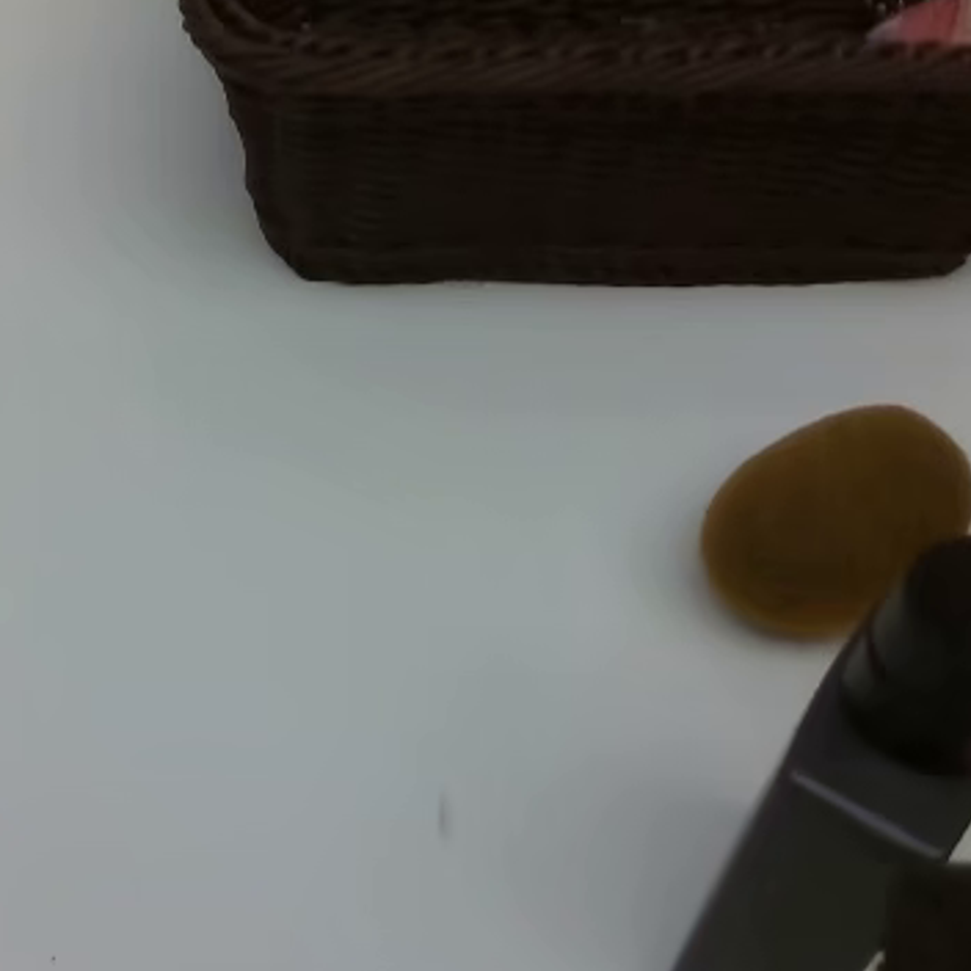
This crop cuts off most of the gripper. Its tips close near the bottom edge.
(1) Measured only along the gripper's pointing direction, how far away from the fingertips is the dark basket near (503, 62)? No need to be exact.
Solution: 42 cm.
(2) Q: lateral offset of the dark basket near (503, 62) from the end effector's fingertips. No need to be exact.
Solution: 7 cm right.
